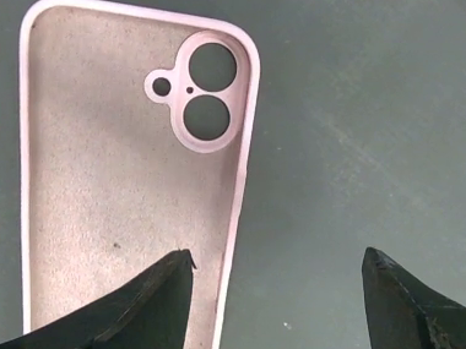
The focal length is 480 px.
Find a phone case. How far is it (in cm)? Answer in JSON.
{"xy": [125, 200], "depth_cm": 17.9}
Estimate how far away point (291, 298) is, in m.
0.201
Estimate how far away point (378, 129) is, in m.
0.178
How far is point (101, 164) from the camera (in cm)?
17.3
